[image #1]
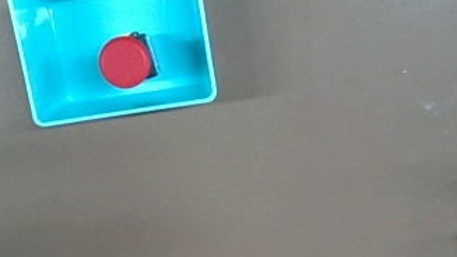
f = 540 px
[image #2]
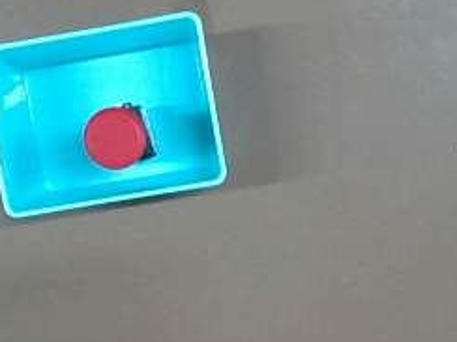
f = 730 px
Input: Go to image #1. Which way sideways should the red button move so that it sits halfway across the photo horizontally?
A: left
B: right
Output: B: right
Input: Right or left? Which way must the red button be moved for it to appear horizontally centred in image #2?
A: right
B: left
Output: A: right
